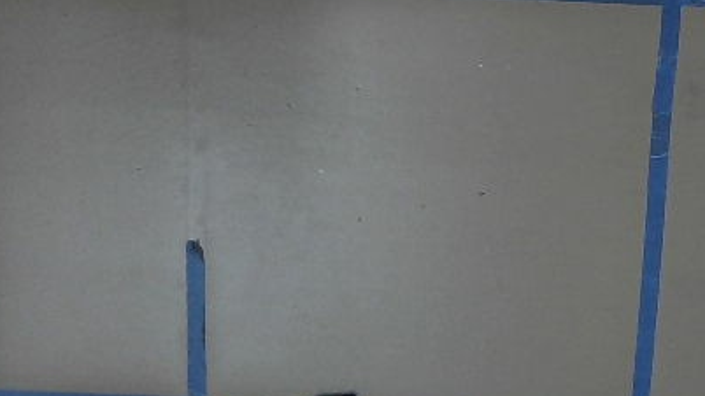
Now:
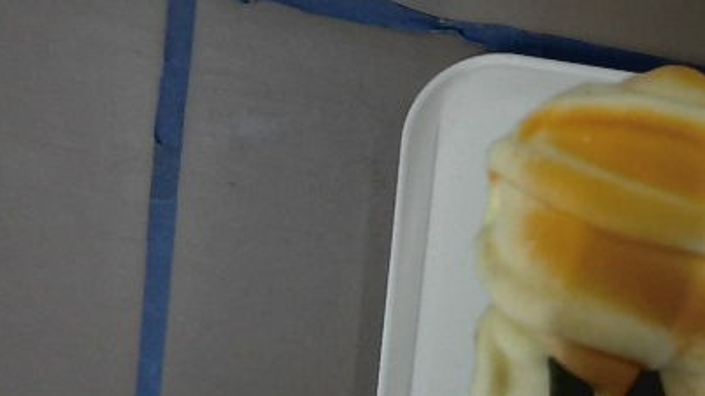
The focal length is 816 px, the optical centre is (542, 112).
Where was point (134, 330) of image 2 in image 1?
[640, 258]
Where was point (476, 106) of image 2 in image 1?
out of view
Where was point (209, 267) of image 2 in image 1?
[695, 200]
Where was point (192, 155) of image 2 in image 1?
[680, 120]
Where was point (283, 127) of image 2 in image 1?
out of view
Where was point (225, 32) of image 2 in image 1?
[702, 31]
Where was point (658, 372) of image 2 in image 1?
moved
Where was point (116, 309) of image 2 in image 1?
[627, 244]
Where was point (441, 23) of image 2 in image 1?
out of view
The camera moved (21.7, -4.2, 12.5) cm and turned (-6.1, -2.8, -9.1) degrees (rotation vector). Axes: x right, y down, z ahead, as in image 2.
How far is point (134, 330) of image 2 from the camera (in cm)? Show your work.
Match in image 1: (640, 258)
Lens distortion: small
Without the rotation = (640, 258) rotated by (6.1, 2.8, 9.1) degrees = (662, 187)
Parallax in x = 662 - 134 = 528 px
Pixels from centre = 662 - 542 = 120 px
Depth = (focal length * move right - pixels from centre * move ahead) / parallax = (816 * 21.7 - 120 * 12.5) / 528 = (17707.2 - 1500) / 528 = 16207.2 / 528 = 30.7 cm
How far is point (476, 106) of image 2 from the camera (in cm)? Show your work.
Match in image 1: out of view, so can't triangulate
Depth by eye: about 27.1 cm
